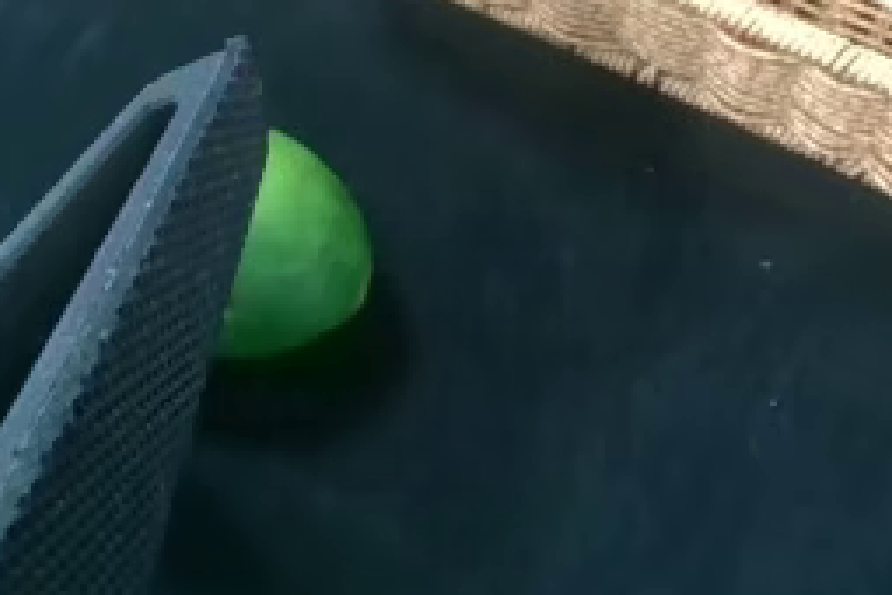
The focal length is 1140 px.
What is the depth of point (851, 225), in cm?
33.9
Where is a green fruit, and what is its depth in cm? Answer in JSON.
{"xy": [306, 253], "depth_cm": 30.1}
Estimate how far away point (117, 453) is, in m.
0.090
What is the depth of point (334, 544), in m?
0.315
